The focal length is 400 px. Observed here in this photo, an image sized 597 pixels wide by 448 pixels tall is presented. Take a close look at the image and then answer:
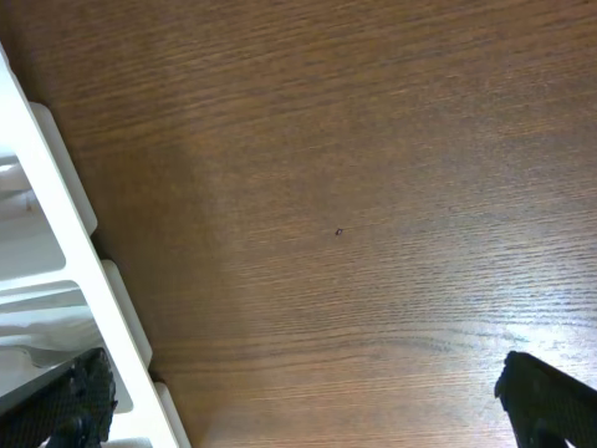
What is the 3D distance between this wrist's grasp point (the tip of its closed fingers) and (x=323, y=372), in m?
0.209

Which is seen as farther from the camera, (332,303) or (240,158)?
(332,303)

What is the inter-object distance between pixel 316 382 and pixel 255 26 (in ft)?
0.780

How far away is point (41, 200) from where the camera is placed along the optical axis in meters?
0.208

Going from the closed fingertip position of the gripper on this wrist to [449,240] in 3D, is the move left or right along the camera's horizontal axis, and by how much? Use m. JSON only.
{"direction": "right", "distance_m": 0.091}

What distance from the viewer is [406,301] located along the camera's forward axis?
0.262m

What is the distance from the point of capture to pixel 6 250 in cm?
25.9

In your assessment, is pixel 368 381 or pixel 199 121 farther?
pixel 368 381

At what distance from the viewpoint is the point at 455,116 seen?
22.0 cm

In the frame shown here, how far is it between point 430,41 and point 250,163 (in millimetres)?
120

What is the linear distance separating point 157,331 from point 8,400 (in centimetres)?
23.9

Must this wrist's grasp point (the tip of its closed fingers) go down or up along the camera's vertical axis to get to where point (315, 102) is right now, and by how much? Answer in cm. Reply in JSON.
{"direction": "up", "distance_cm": 10.3}

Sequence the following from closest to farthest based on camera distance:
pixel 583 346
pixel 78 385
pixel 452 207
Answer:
1. pixel 78 385
2. pixel 452 207
3. pixel 583 346

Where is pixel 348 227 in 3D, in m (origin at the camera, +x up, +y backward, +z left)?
(-0.002, -0.250, -0.031)

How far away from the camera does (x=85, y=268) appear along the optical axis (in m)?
0.219

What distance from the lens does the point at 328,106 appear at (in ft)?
0.743

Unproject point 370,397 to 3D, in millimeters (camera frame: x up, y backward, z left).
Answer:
(-126, -293, -52)

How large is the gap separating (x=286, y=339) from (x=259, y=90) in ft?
0.547

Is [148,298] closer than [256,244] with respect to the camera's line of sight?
No

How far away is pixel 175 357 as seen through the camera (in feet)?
0.992

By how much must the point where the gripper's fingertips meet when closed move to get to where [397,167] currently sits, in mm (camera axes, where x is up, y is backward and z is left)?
(67, -138, -56)

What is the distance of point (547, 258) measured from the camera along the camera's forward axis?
0.240 meters

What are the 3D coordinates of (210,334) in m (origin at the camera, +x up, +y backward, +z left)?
(-0.079, -0.291, 0.063)

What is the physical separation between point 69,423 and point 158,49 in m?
0.205

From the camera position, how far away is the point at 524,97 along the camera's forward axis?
0.212 m

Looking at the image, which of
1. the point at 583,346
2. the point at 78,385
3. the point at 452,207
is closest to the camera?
the point at 78,385

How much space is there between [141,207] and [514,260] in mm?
237
